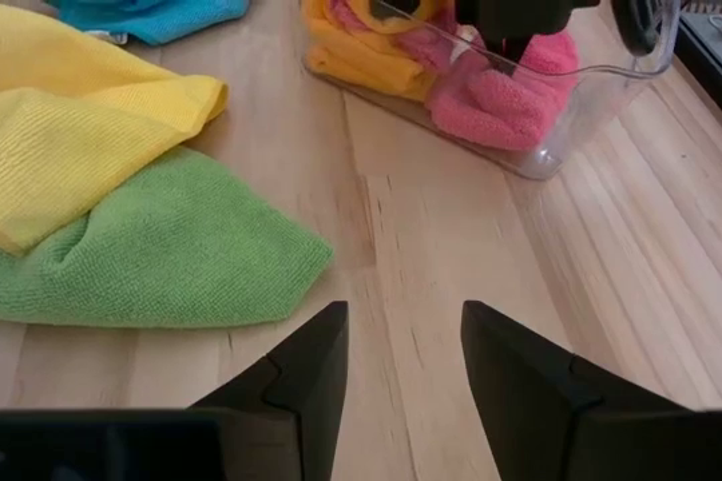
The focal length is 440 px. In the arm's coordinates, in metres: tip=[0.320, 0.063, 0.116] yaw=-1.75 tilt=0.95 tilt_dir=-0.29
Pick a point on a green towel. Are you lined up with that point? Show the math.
Green towel: at (182, 255)
Where the gripper would land if lowered straight down: (350, 423)
Offset right in the picture ≈ -0.090 m
Offset up in the picture ≈ 0.068 m
Picture right, in the arm's axes = (cos(yaw), sin(yaw)) = (cos(-1.75), sin(-1.75)) = (-0.178, -0.984)
Picture up, in the arm's axes = (-sin(yaw), cos(yaw)) = (0.984, -0.178)
Move = offset right · picture right + offset up · picture up = -0.090 · (-0.178, -0.984) + 0.068 · (0.984, -0.178) = (0.083, 0.076) m
New position = tip + move = (0.320, 0.063) + (0.083, 0.076) = (0.403, 0.139) m
Distance to move = √(0.083² + 0.076²) = 0.113 m
Lined up (within 0.02 m)? 0.113 ≥ 0.02, so no
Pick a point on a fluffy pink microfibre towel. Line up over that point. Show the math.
Fluffy pink microfibre towel: at (498, 108)
Where the gripper would land if lowered straight down: (350, 423)
Offset right in the picture ≈ 0.092 m
Offset up in the picture ≈ 0.198 m
Picture right, in the arm's axes = (cos(yaw), sin(yaw)) = (cos(-1.75), sin(-1.75)) = (-0.178, -0.984)
Picture up, in the arm's axes = (-sin(yaw), cos(yaw)) = (0.984, -0.178)
Move = offset right · picture right + offset up · picture up = 0.092 · (-0.178, -0.984) + 0.198 · (0.984, -0.178) = (0.178, -0.126) m
New position = tip + move = (0.320, 0.063) + (0.178, -0.126) = (0.498, -0.063) m
Distance to move = √(0.178² + (-0.126)²) = 0.218 m
Lined up already (within 0.02 m)? 0.218 ≥ 0.02, so no
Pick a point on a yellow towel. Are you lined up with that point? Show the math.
Yellow towel: at (70, 112)
Where the gripper would land if lowered straight down: (350, 423)
Offset right in the picture ≈ -0.154 m
Offset up in the picture ≈ 0.130 m
Picture right, in the arm's axes = (cos(yaw), sin(yaw)) = (cos(-1.75), sin(-1.75)) = (-0.178, -0.984)
Picture up, in the arm's axes = (-sin(yaw), cos(yaw)) = (0.984, -0.178)
Move = offset right · picture right + offset up · picture up = -0.154 · (-0.178, -0.984) + 0.130 · (0.984, -0.178) = (0.155, 0.128) m
New position = tip + move = (0.320, 0.063) + (0.155, 0.128) = (0.475, 0.191) m
Distance to move = √(0.155² + 0.128²) = 0.201 m
Lined up (within 0.02 m)? 0.201 ≥ 0.02, so no
